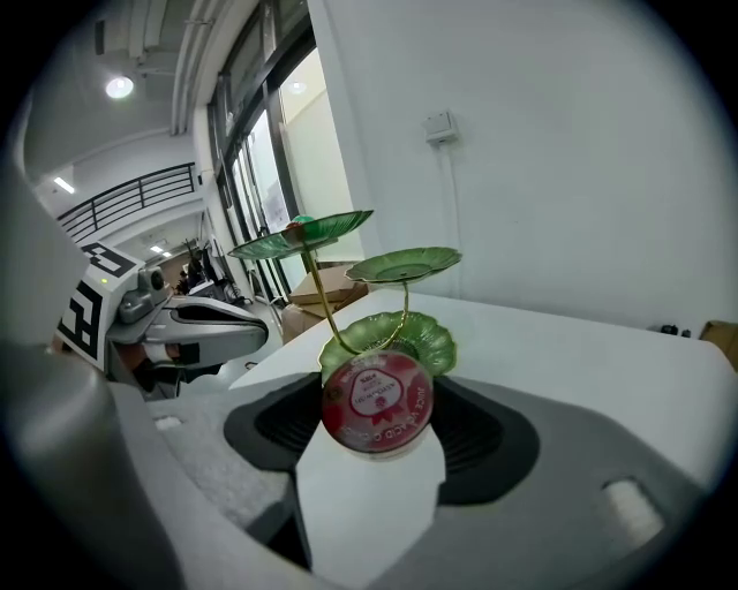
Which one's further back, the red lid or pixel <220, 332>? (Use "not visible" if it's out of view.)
Pixel <220, 332>.
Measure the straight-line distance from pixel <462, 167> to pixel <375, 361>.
53.7 centimetres.
